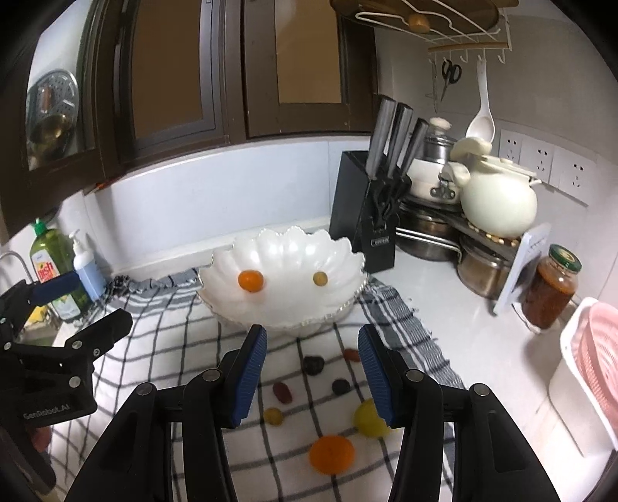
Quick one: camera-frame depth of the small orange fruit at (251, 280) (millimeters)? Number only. 408
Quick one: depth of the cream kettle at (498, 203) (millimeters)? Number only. 284
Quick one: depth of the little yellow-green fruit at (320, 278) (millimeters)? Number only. 425
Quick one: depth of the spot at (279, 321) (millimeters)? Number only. 365
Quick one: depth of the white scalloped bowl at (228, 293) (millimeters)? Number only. 408
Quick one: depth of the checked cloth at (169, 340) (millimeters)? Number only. 333
